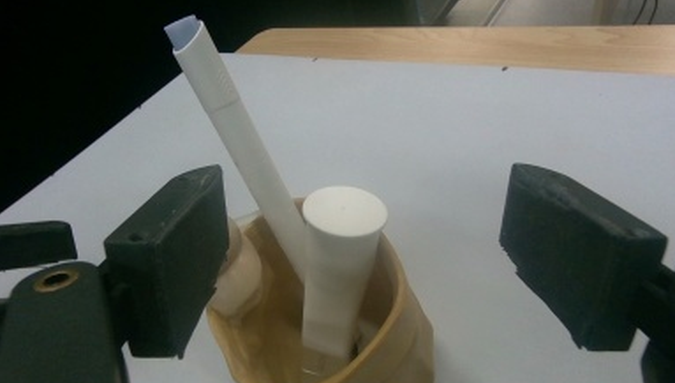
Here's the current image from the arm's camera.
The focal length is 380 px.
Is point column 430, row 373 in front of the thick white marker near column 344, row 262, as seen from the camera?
Nope
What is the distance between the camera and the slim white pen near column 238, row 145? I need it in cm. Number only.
13.3
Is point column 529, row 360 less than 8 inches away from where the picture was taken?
Yep
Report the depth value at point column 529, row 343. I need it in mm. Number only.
165
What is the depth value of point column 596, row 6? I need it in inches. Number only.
52.7
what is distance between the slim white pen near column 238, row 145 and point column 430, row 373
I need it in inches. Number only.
4.5
